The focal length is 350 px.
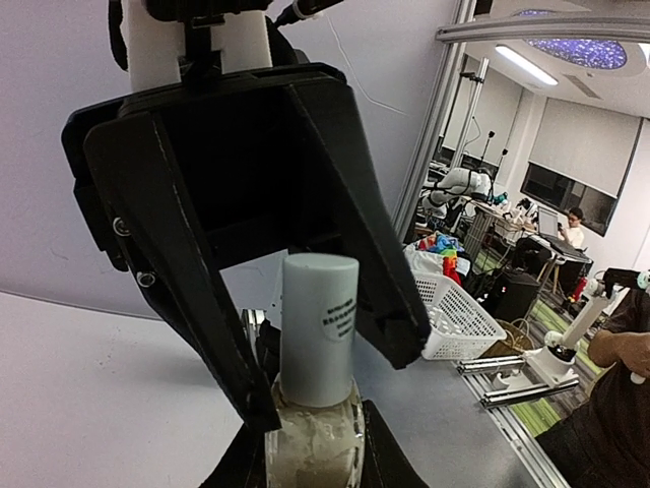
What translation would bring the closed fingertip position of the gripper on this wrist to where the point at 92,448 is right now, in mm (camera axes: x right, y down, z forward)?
(-339, 268, 287)

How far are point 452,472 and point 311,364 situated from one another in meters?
0.64

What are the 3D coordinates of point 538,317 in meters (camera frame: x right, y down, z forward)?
(2.302, 0.827, 3.012)

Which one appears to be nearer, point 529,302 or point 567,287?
point 529,302

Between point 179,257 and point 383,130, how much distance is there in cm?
68.3

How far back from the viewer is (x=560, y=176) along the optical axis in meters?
4.43

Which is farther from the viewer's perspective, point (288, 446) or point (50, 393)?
point (50, 393)

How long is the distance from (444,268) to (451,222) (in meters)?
1.75

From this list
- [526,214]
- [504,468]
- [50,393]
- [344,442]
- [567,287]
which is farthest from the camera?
[567,287]

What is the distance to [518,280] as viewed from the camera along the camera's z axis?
2475 mm

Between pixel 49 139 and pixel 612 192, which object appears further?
pixel 612 192

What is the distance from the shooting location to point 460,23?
1.828 ft

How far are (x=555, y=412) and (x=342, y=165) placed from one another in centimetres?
257.6

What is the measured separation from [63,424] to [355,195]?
602mm

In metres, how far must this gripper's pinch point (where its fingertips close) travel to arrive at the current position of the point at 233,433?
0.51

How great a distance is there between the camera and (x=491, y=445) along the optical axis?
1.852 feet

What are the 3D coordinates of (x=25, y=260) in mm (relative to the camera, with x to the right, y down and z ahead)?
(-666, 53, 599)

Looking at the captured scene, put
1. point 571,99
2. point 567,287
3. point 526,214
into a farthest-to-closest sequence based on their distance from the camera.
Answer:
point 571,99 > point 567,287 > point 526,214

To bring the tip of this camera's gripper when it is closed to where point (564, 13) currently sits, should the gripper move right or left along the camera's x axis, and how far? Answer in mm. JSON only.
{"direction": "right", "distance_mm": 357}

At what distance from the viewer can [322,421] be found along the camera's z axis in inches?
2.56

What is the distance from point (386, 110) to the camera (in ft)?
2.20

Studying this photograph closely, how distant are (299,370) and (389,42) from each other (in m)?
0.70

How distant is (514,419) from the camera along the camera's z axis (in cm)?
64.3

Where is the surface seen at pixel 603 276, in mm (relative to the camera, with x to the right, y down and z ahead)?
(769, 103, 701)

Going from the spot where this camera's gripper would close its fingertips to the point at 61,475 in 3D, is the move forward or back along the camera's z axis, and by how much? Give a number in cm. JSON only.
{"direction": "forward", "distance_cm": 22.4}

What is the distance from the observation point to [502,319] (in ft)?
8.26

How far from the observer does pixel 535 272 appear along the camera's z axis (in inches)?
116.75
